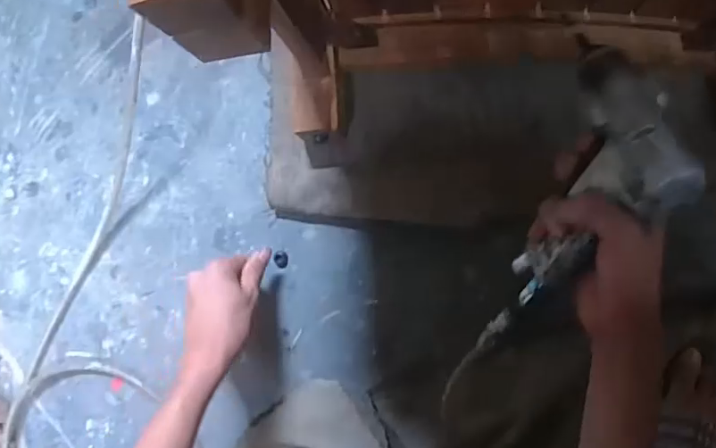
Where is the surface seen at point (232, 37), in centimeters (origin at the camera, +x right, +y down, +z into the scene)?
(-6.5, -10.4, 28.3)

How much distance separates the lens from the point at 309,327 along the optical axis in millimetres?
565

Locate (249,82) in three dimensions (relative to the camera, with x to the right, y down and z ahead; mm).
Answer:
(-116, -160, 588)

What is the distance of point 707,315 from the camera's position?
493 mm

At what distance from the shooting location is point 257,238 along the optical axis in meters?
0.580

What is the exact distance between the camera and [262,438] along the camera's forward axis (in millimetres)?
552

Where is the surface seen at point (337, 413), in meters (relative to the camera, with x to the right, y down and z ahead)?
(-0.019, 0.192, 0.533)

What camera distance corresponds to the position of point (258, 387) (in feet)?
1.862

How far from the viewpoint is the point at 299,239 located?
568 millimetres

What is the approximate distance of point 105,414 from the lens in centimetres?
59.5

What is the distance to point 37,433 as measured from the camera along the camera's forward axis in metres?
0.606

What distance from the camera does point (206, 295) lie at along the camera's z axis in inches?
18.77

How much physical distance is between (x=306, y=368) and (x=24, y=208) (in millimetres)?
426
